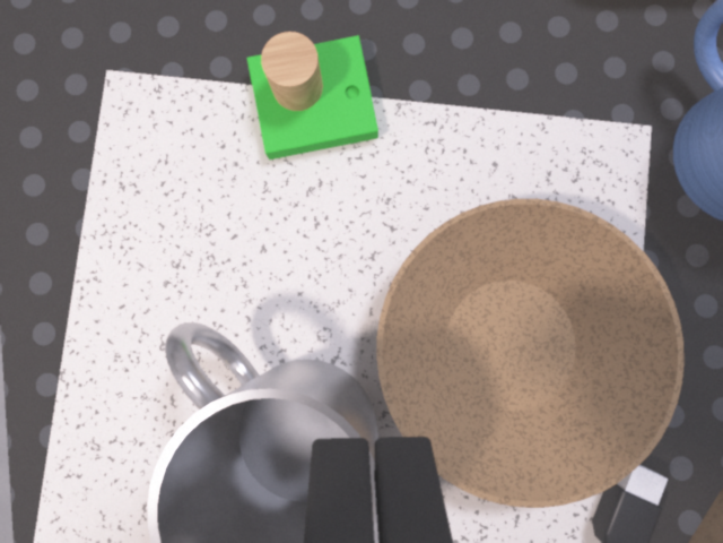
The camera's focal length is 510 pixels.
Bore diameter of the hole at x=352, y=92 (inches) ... 0.3
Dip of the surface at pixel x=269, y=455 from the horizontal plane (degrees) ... 0
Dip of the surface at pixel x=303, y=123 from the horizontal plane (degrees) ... 0
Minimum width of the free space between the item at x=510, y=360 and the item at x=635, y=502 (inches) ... 0.9
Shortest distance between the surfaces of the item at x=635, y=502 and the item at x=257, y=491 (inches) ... 4.7
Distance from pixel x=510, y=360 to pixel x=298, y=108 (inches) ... 7.0
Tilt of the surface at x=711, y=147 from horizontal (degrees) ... 90
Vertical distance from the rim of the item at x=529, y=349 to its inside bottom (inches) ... 1.3
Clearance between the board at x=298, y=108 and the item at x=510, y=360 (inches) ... 2.7
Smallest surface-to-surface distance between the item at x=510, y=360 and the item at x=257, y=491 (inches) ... 0.3
